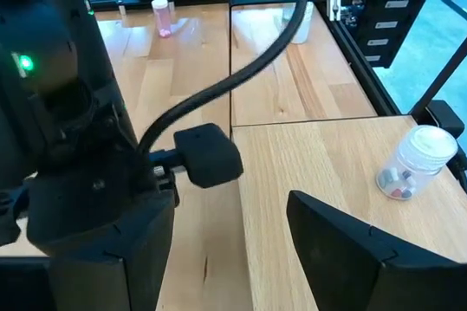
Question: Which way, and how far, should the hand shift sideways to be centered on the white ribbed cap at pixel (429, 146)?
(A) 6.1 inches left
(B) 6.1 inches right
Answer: (B)

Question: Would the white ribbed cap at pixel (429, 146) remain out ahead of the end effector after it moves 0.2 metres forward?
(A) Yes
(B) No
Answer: (B)

